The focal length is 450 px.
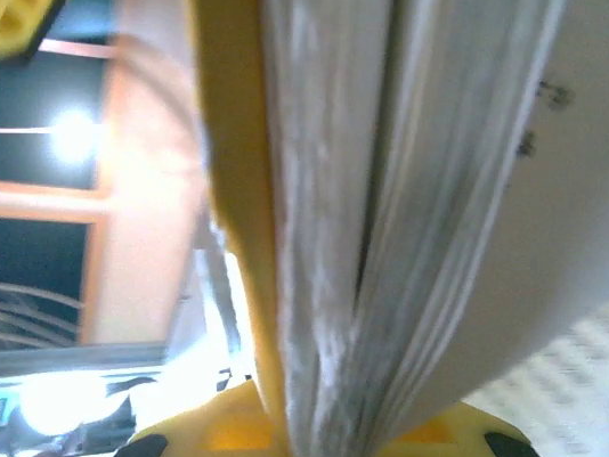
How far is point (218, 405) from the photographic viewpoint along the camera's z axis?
72 millimetres

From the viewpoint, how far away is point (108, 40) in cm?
36.3

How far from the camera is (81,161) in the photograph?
42.6 cm

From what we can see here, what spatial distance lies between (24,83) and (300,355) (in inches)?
15.88

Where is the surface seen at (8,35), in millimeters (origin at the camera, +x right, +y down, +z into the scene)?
(-104, -68, 158)

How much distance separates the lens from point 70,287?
20.52 inches

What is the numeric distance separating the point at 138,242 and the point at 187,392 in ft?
0.580

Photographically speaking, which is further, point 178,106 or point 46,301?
point 46,301

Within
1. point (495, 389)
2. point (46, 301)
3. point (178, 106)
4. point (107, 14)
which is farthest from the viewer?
point (46, 301)

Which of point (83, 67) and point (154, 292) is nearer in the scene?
point (83, 67)

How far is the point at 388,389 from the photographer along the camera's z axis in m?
0.064

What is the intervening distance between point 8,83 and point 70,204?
0.129 meters

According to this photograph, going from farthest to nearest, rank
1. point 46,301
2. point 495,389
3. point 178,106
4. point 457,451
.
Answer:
point 46,301 → point 178,106 → point 495,389 → point 457,451

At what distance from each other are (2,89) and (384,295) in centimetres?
41.4

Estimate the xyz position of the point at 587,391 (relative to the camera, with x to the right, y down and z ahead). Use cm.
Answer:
(7.6, 4.4, 12.0)

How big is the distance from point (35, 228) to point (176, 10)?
0.863 ft

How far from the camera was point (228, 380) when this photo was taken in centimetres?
37.4

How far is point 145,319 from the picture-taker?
595 millimetres

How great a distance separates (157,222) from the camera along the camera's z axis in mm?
499

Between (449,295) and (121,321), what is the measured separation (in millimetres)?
591

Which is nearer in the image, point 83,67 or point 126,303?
point 83,67

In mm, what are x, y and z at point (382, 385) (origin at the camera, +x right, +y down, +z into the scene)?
(11, 22, 64)

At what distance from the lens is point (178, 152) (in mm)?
450
